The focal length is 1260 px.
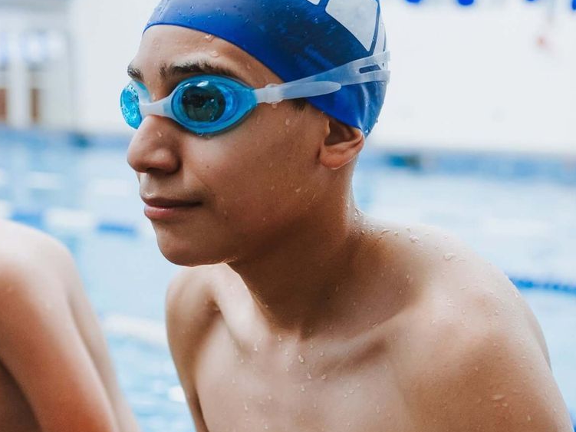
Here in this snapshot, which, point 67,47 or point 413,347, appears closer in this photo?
point 413,347

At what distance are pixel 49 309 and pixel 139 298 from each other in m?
6.67

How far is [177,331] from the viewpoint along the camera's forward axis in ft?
5.36

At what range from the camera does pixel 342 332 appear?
4.36 ft

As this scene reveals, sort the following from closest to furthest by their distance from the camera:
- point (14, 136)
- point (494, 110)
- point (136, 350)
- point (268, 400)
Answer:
point (268, 400) < point (136, 350) < point (494, 110) < point (14, 136)

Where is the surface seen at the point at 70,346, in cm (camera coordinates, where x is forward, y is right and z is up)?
(190, -31, -19)

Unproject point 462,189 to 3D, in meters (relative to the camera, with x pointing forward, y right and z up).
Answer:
(14.17, 1.97, 0.30)

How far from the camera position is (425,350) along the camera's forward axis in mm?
1197

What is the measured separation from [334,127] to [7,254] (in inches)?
32.5

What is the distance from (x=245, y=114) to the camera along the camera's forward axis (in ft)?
4.03

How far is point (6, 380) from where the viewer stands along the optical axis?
212 cm

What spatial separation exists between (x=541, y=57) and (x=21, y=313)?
615 inches

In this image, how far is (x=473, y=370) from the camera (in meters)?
1.15

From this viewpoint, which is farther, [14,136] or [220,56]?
[14,136]

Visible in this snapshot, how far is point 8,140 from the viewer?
2441 cm

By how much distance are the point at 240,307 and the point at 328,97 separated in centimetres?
35

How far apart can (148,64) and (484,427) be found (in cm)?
49

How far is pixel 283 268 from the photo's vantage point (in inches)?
52.6

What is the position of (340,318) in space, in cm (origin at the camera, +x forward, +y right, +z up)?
(134, 6, -11)

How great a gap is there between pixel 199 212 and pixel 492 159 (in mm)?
14599

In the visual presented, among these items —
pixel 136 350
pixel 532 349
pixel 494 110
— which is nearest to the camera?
pixel 532 349

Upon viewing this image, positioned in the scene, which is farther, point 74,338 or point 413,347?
point 74,338

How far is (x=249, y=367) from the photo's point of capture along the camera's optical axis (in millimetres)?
1471
